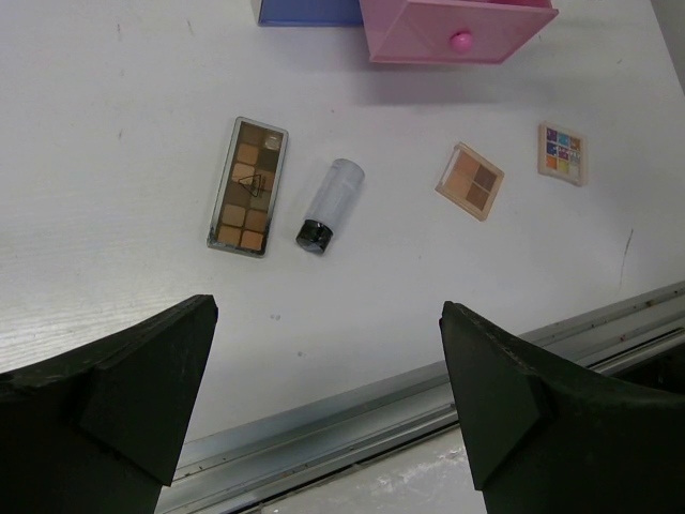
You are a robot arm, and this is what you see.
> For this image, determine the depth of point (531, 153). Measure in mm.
521 mm
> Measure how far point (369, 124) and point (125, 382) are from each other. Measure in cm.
40.8 cm
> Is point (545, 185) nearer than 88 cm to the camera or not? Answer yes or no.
yes
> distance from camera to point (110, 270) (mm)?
344 mm
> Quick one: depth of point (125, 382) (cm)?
9.0 cm
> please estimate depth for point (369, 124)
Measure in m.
0.451 m
